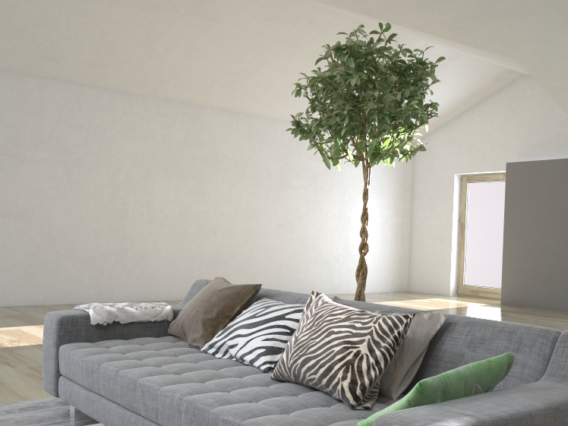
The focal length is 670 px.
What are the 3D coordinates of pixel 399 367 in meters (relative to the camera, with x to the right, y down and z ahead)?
(0.40, 0.54, 2.30)

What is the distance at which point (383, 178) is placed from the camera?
39.4 ft

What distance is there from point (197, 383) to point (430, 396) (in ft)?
3.64

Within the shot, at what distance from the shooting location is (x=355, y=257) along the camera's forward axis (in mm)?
11611

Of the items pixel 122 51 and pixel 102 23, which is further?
pixel 122 51

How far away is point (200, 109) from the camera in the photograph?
982cm

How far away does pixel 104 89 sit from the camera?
8.99 m

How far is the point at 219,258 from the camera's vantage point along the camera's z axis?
32.8 feet

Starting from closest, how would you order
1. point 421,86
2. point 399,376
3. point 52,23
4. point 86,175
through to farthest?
point 399,376 → point 421,86 → point 52,23 → point 86,175

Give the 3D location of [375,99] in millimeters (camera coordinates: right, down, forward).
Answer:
(422, -519, 3101)

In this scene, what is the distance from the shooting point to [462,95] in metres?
11.0

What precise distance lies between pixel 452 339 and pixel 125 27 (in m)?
6.55

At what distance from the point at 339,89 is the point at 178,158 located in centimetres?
672

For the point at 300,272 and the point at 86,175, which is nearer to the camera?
the point at 86,175

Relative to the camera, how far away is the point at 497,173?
11220mm

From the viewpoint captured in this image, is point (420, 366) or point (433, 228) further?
point (433, 228)

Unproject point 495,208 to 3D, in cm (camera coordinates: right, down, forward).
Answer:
(359, -8, 1121)

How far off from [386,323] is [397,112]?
125 centimetres

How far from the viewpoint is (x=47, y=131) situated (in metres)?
8.55

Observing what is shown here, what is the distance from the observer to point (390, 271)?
12.1 meters

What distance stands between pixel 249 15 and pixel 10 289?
4.31 metres

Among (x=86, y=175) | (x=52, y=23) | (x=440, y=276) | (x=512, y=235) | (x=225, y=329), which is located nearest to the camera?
(x=225, y=329)

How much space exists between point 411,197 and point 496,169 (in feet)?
6.25
